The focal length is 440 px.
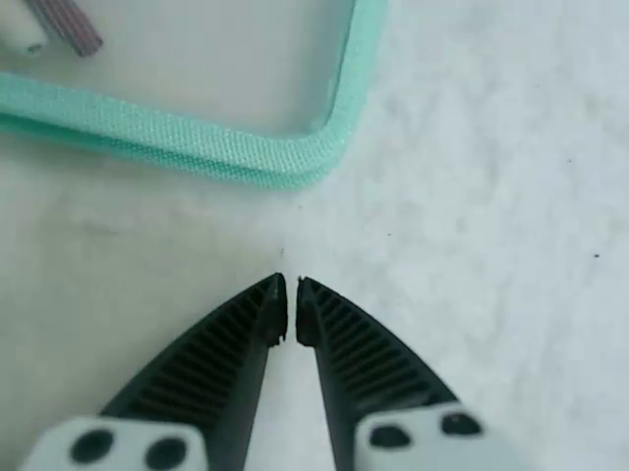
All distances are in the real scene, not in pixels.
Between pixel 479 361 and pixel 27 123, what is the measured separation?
0.19m

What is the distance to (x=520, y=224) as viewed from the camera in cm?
19.4

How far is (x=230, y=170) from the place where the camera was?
0.530 ft

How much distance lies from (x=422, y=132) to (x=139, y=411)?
14.9cm

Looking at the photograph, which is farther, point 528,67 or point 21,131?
point 528,67

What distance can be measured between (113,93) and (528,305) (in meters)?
0.18

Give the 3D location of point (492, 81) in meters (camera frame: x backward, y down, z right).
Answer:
(-0.194, -0.067, 0.074)

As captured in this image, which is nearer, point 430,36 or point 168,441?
point 168,441

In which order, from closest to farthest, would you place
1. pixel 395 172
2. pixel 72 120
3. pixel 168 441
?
1. pixel 168 441
2. pixel 72 120
3. pixel 395 172

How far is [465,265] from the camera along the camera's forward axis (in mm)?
188

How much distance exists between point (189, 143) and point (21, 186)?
2.38 inches

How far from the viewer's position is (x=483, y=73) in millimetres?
193

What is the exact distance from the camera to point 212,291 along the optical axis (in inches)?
6.41

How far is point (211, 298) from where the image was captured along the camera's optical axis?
0.16m

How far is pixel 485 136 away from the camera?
192 mm

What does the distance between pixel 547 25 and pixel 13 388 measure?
0.26 meters

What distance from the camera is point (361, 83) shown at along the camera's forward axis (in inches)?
6.54

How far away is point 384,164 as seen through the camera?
0.601ft

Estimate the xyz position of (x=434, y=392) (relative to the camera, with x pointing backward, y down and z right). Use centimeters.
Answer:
(-9.2, 3.3, 2.3)

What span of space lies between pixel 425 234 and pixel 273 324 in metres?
0.09

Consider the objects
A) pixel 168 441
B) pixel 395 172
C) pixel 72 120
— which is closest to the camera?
pixel 168 441

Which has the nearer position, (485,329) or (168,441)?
(168,441)

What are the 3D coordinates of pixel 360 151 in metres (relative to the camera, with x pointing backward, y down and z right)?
(-0.180, -0.034, 0.015)
